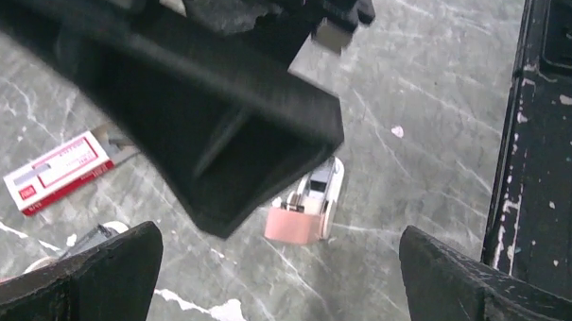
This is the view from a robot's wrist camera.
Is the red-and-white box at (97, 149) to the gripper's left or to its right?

left

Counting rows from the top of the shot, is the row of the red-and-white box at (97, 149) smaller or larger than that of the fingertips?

smaller

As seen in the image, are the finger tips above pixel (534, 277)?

yes

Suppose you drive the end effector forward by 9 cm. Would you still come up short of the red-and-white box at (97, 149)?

yes

